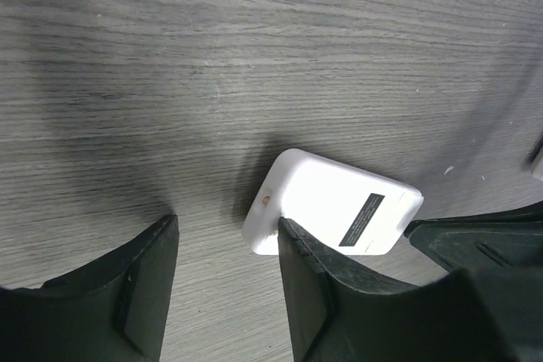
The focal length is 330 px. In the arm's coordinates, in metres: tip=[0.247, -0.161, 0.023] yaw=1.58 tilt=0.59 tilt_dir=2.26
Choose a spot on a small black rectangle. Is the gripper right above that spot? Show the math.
Small black rectangle: at (364, 216)
Where the gripper would land: (214, 208)
Gap right in the image: about 0.088 m
Gap up in the image: about -0.022 m
Image right, in the arm's axes = (cos(yaw), sin(yaw)) = (cos(1.58), sin(1.58)) = (-0.009, 1.000)
Image up, in the arm's axes = (-sin(yaw), cos(yaw)) = (-1.000, -0.009)
Move = gap right * image right + gap up * image up = 0.088 * (-0.009, 1.000) + (-0.022) * (-1.000, -0.009) = (0.021, 0.088) m
Goal = tip + move = (0.247, -0.161) + (0.021, 0.088) = (0.268, -0.073) m
Distance to move = sqrt(0.021^2 + 0.088^2) = 0.090 m
Lined up (within 0.02 m)? 0.090 >= 0.02, so no
